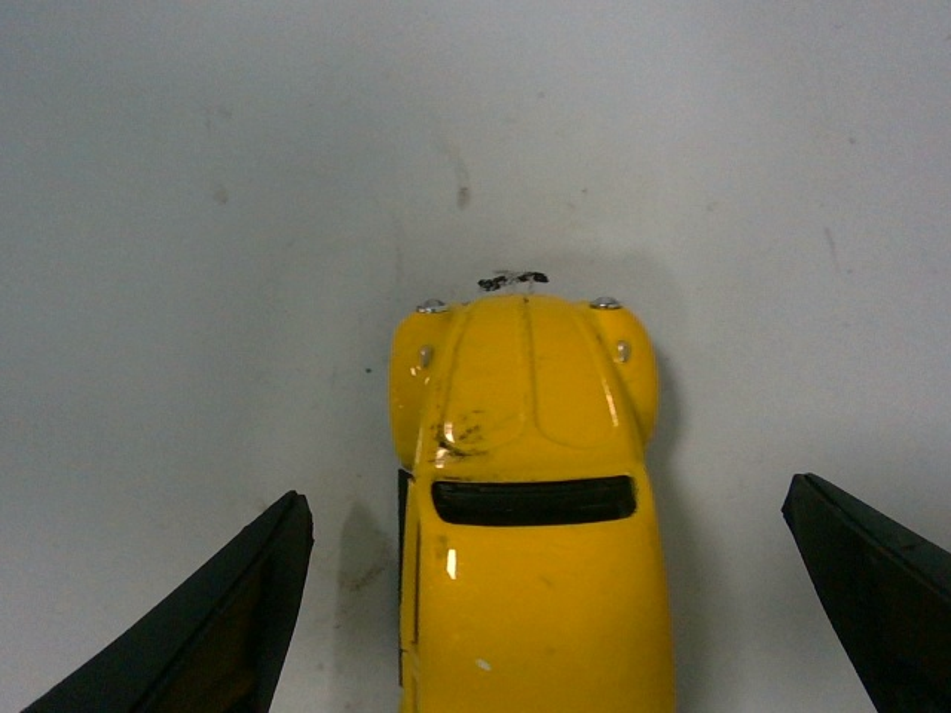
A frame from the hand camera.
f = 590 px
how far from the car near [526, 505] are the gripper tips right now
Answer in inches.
0.6
